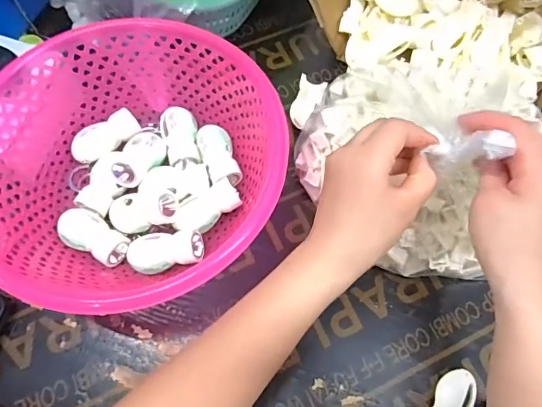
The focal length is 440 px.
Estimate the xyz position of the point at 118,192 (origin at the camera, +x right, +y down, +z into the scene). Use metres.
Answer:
(-0.142, -0.010, 0.427)

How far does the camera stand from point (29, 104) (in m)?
0.42

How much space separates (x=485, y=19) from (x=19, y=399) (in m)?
0.54

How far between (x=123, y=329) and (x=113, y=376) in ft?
0.13

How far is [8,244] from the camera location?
364mm

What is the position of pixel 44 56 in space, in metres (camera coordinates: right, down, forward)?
(-0.197, -0.129, 0.404)

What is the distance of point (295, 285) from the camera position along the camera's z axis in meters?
0.29

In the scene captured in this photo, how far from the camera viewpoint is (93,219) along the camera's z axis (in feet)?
1.37

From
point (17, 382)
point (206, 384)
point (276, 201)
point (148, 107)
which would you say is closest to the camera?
point (206, 384)

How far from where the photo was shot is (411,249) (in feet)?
1.24

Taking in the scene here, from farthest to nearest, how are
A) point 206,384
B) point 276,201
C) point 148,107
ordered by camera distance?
1. point 148,107
2. point 276,201
3. point 206,384

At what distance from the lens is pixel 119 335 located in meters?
0.40

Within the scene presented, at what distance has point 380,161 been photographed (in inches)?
10.96

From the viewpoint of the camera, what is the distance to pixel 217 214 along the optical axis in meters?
0.41

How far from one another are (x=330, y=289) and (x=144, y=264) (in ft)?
0.59

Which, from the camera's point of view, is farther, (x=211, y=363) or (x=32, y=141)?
(x=32, y=141)

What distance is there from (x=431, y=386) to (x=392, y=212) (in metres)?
0.18

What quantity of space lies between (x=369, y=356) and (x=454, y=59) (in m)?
0.31

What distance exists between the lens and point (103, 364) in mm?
388

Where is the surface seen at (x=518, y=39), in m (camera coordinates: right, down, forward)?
(0.250, -0.165, 0.424)

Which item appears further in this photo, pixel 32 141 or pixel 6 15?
pixel 6 15

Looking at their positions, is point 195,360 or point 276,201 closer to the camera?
point 195,360

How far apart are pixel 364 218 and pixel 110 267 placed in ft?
0.81
